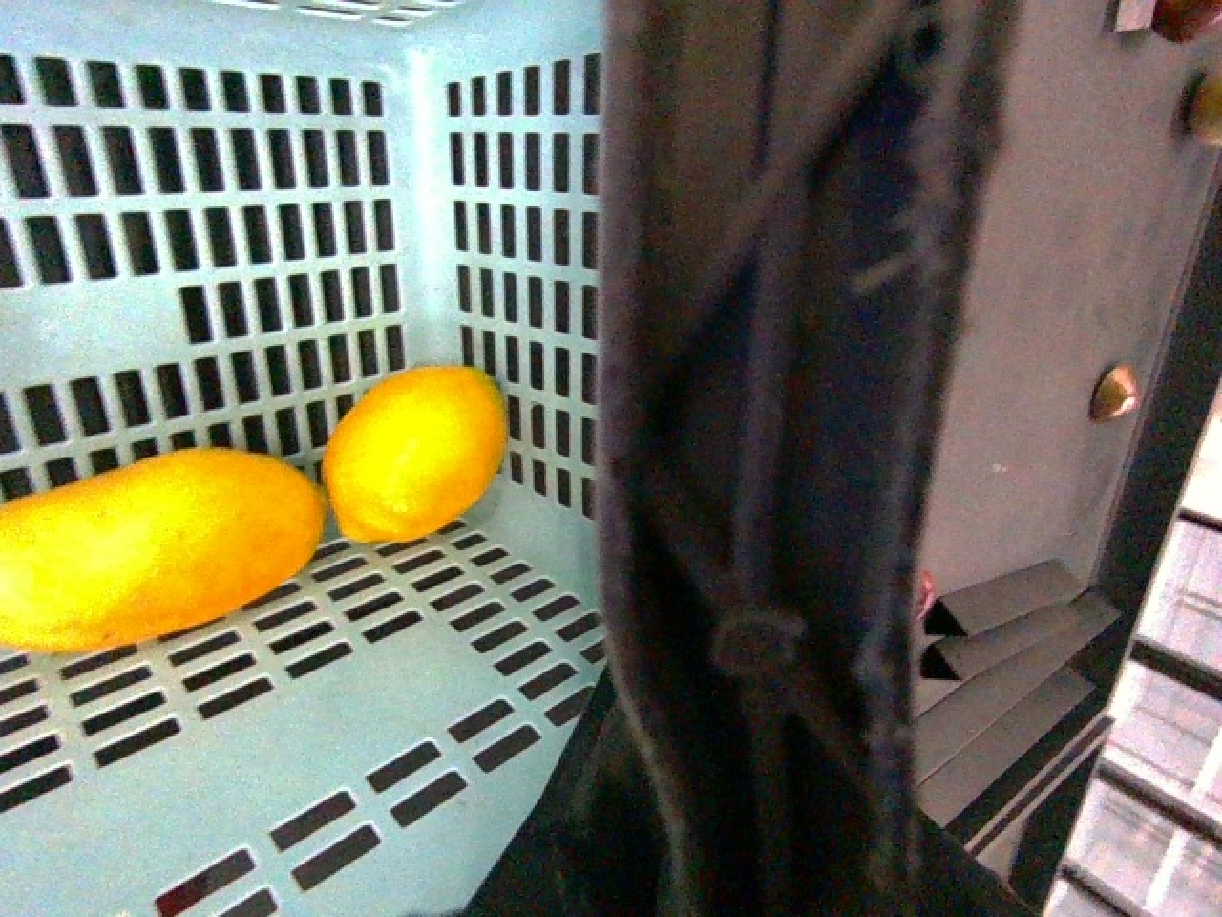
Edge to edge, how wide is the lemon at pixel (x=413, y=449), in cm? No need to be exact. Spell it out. Seven centimetres.
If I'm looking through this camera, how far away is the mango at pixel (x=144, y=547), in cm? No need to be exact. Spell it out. Twenty-four centimetres.
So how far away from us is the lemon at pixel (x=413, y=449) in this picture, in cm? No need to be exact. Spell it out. Twenty-nine centimetres.
